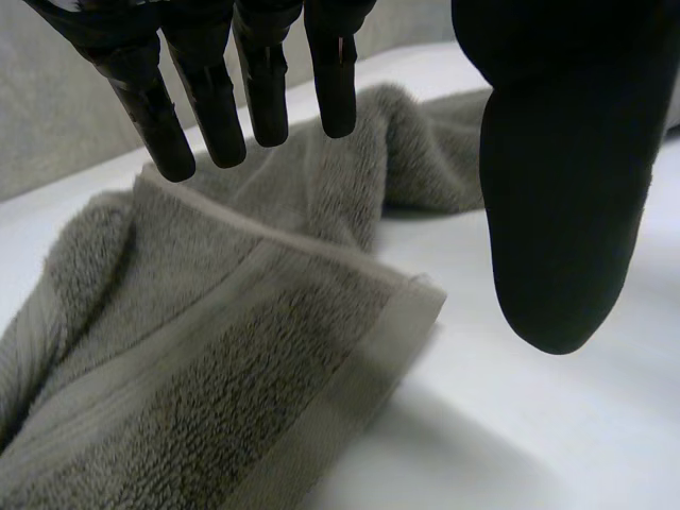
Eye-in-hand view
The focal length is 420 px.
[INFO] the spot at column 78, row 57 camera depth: 24.3 inches.
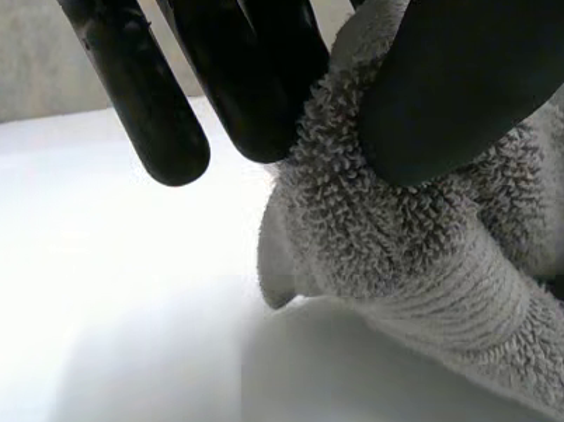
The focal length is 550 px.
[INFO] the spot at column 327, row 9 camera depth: 28.5 inches.
